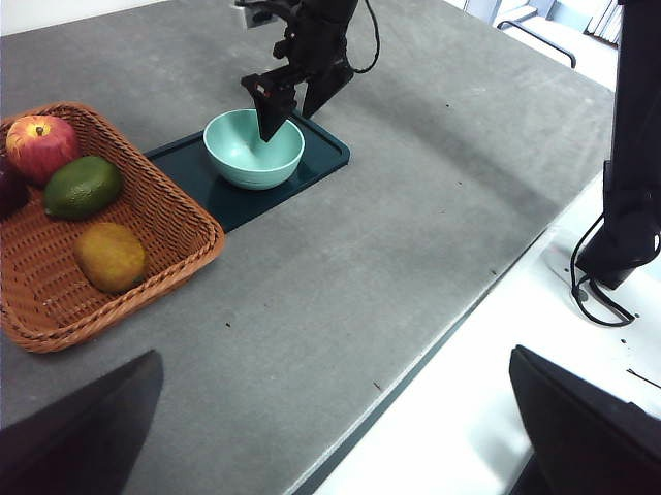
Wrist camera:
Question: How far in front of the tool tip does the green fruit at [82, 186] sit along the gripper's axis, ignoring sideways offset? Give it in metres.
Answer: Something like 0.364 m.

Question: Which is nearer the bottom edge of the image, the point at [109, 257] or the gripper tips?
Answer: The gripper tips are closer to the bottom edge than the point at [109, 257].

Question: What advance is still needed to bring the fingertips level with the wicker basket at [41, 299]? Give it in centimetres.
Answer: Roughly 29.0 cm ahead of the tips.

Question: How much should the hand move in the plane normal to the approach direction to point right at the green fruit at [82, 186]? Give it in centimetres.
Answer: In the tool frame, pointing the fingers straight at the green fruit at [82, 186] calls for a shift of 26.0 cm to the left and 3.7 cm down.

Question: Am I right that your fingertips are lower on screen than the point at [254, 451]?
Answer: No.

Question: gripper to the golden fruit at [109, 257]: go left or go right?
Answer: Left for the golden fruit at [109, 257].

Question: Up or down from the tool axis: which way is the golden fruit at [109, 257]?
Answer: For pointing at the golden fruit at [109, 257], the required vertical shift in the end effector's frame is down.

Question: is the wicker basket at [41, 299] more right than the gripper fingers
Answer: No.

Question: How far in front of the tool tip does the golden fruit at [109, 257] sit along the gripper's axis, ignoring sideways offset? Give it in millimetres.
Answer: 294 mm forward.

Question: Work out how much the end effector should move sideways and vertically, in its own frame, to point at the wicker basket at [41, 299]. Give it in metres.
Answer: It's 0.277 m to the left and 0.128 m down in the gripper's frame.

